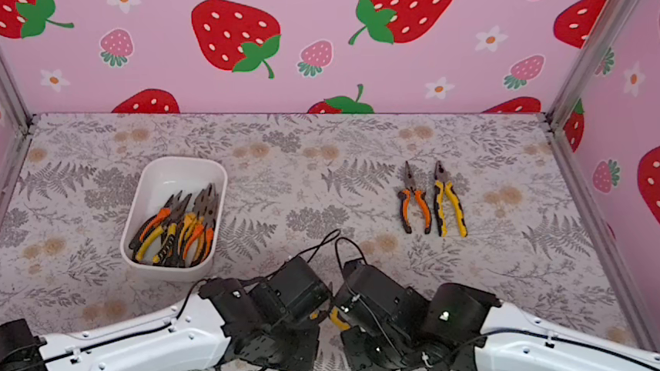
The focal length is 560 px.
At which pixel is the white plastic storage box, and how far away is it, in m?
(159, 179), 1.079 m
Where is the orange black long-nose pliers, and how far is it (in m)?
(411, 190), 1.094 m
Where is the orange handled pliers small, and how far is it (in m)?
(203, 225), 1.018 m
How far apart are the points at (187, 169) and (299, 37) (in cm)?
34.8
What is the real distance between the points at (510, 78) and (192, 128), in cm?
69.0
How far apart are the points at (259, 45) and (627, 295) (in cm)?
82.8
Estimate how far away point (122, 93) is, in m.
1.222
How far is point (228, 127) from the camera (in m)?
1.217
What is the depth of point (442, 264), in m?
1.006
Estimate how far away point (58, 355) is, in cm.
45.9
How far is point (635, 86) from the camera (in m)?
1.017
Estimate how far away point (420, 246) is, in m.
1.032
